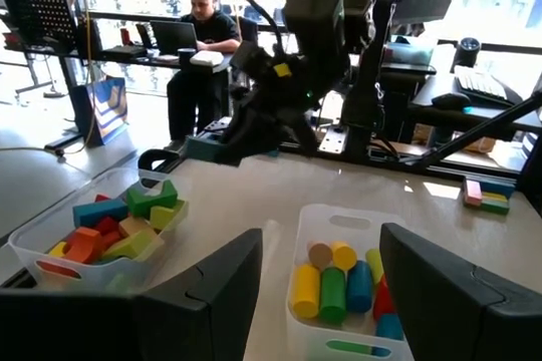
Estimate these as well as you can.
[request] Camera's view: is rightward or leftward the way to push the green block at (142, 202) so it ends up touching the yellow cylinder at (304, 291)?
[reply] rightward
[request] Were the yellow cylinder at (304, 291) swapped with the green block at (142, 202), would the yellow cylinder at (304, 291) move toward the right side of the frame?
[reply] no
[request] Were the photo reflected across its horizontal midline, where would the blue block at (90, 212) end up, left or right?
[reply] left
